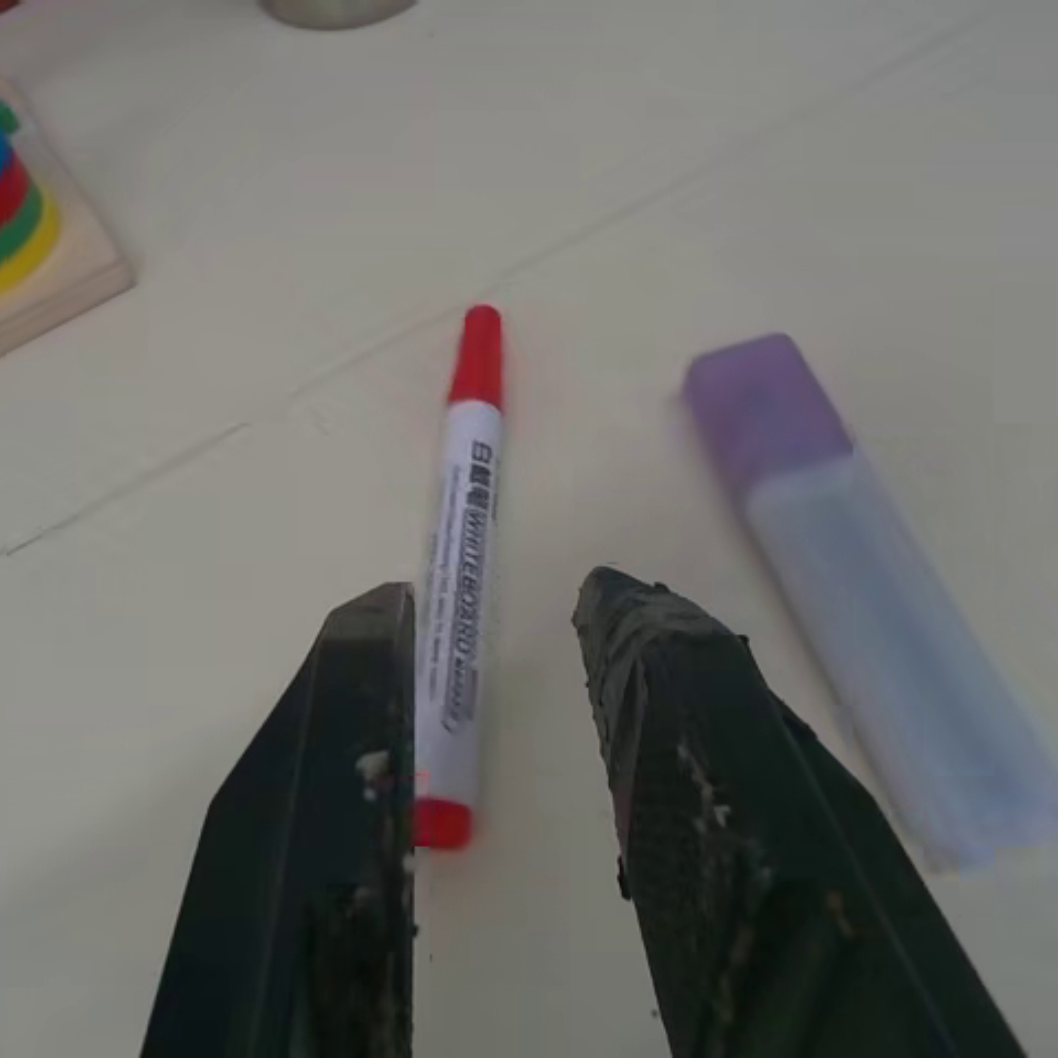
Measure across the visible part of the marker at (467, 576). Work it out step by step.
Physical size ≈ 1.3 cm
Edge pixels: (428, 574), (490, 578)
Apparent size = √((490 − 428)² + (578 − 574)²) = 62 px
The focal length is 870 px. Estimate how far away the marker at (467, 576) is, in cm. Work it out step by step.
Distance = focal length × physical size ÷ apparent size = 870 × 1.3 ÷ 62 = 18.2 cm
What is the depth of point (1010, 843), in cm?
15.4
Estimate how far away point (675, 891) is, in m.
0.072
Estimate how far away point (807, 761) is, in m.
0.067
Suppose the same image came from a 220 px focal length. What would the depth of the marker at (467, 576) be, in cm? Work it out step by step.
Distance = focal length × physical size ÷ apparent size = 220 × 1.3 ÷ 62 = 4.6 cm
